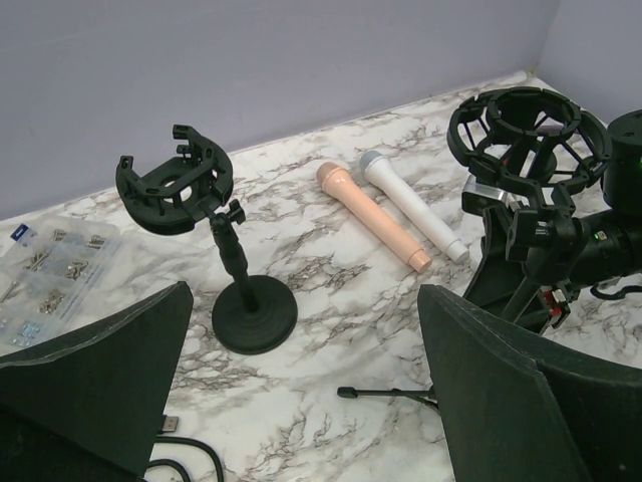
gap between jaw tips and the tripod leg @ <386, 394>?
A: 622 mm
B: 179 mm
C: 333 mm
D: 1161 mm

C

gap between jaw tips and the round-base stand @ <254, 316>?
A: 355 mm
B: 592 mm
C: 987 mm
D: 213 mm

A

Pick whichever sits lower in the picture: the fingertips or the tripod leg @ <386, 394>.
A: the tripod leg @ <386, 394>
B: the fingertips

A

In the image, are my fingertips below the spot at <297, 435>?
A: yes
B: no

B

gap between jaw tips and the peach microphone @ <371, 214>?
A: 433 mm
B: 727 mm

A

